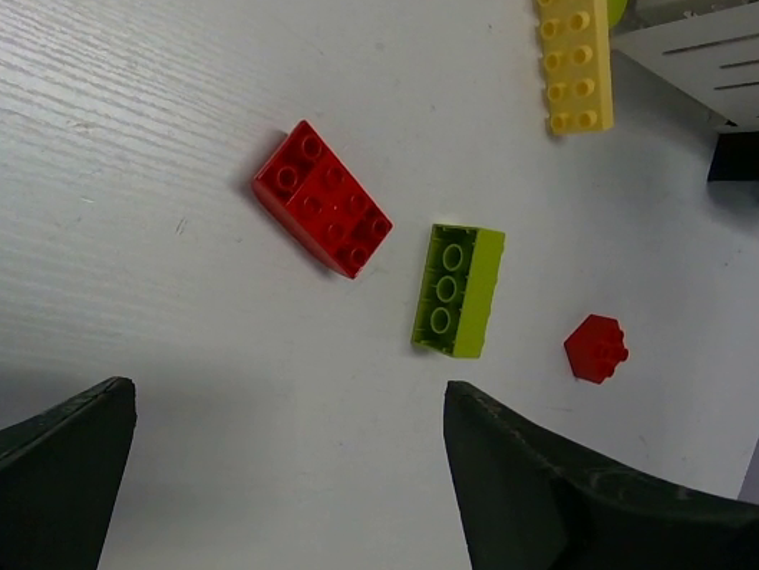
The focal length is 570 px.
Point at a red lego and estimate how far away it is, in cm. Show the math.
Pixel: (303, 185)
Edge pixels: (293, 234), (352, 175)
Apparent span = √((352 - 293)² + (234 - 175)²) = 83 px
True span ≈ 3.5 cm
Distance from the camera = focal length · true span / apparent span = 570 · 3.5 / 83 = 24.0 cm
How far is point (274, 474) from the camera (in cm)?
27.4
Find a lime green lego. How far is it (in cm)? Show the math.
Pixel: (465, 254)
Edge pixels: (446, 353), (469, 228)
Apparent span = √((469 - 446)² + (353 - 228)²) = 127 px
True span ≈ 6.3 cm
Distance from the camera = focal length · true span / apparent span = 570 · 6.3 / 127 = 28.3 cm
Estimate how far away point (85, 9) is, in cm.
19.1
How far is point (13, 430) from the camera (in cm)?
10.5
